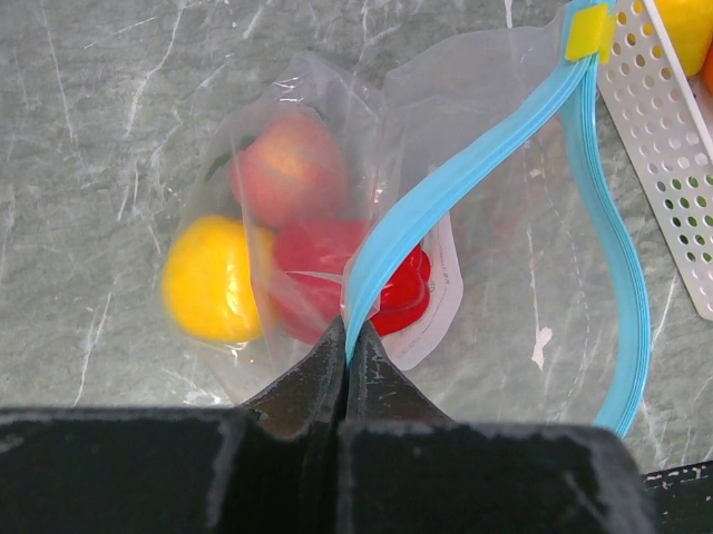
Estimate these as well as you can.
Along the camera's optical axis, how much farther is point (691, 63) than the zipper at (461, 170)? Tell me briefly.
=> Just about 22.0 cm.
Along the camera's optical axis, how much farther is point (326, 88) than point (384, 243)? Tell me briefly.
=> Just about 21.8 cm.
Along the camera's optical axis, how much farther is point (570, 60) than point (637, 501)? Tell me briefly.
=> Just about 10.0 cm.
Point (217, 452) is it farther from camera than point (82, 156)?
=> no
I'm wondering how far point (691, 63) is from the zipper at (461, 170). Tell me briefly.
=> ~33.4 cm
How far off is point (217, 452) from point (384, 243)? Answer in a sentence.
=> It's about 9.1 cm.
